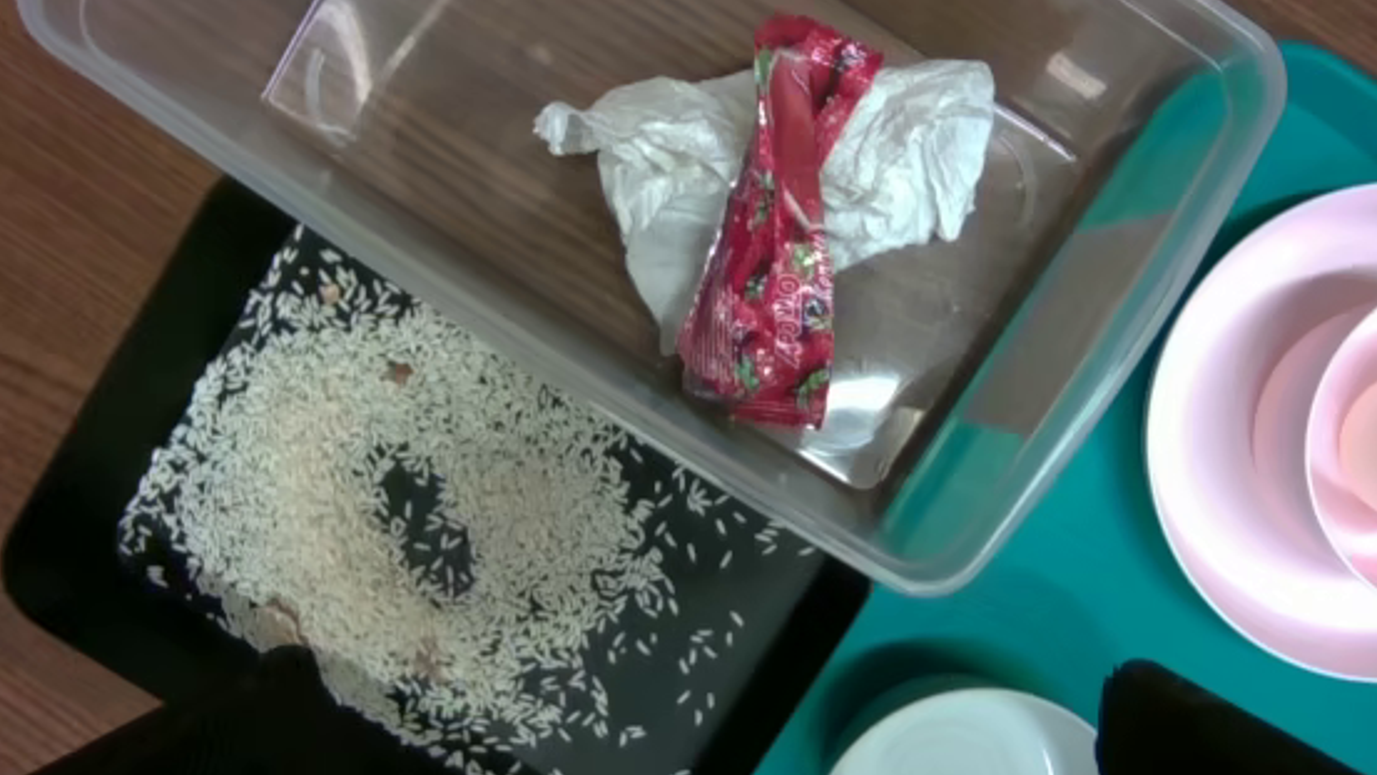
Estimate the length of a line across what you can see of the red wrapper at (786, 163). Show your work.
Actual size ~ 13.2 cm
Opposite edges: (744, 416), (810, 20)
Size in the image = sqrt((810 - 744)**2 + (416 - 20)**2) = 401 px
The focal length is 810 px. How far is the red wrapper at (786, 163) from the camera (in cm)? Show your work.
Depth = focal length * actual size / size in the image = 810 * 13.2 / 401 = 26.7 cm
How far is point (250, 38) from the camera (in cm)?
30.7
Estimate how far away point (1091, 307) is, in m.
0.24
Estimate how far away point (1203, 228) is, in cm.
22.0
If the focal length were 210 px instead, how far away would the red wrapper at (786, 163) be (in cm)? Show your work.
Depth = focal length * actual size / size in the image = 210 * 13.2 / 401 = 6.9 cm
